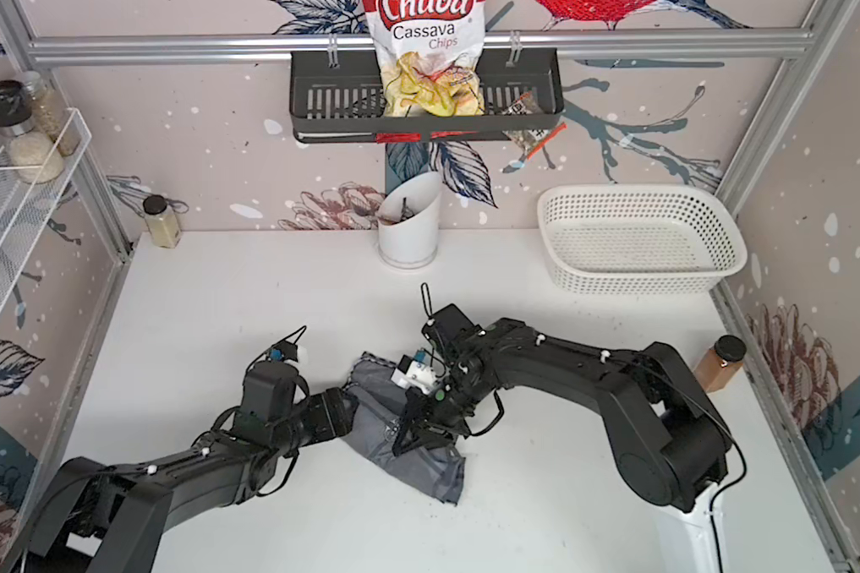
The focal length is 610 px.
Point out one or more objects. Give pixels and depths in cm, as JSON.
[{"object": "white perforated plastic basket", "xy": [610, 237], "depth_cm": 123.1}, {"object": "clear glass jar", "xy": [51, 116], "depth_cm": 86.7}, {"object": "red Chuba chips bag", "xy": [424, 3], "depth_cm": 81.9}, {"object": "red handled brush", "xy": [518, 165], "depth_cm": 117.9}, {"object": "black lid spice jar", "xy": [8, 105], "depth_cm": 79.1}, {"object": "white utensil holder cup", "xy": [408, 221], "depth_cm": 108.6}]
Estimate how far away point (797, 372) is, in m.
1.02
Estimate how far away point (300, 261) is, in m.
1.25
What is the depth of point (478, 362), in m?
0.76
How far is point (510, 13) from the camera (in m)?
0.95
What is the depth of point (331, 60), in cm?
93.4
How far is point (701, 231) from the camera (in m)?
1.22
